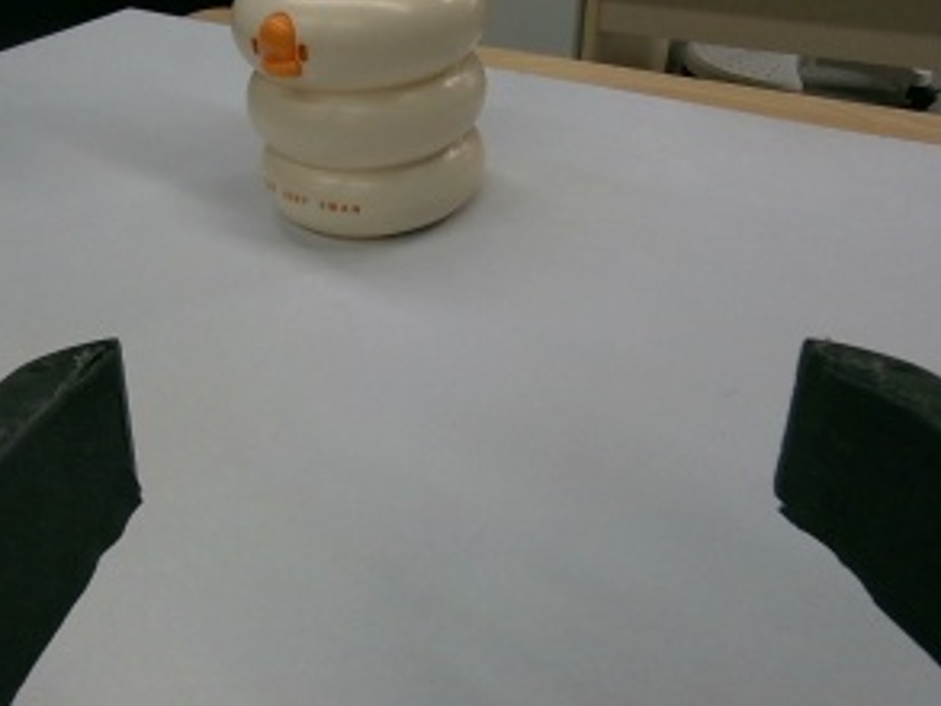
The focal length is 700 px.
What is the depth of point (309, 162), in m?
0.282
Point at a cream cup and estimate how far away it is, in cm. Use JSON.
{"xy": [380, 36], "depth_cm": 24.7}
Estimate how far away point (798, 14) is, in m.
1.234
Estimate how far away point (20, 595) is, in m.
0.066
